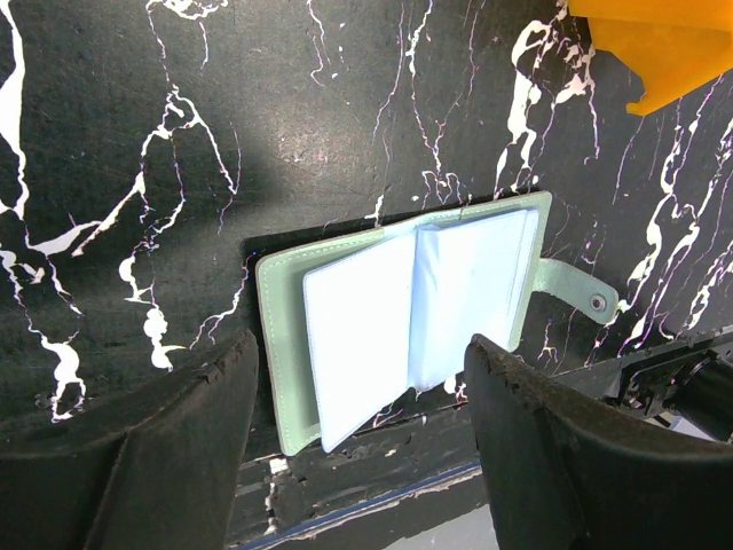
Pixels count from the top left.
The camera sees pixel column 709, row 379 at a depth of 42.7cm.
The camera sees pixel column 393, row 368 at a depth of 25.2cm.
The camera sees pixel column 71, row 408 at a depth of 19.2cm.
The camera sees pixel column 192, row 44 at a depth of 15.5cm.
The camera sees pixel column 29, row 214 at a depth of 15.6cm.
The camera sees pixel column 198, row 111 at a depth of 16.5cm.
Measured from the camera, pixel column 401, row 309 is 23.9cm away.
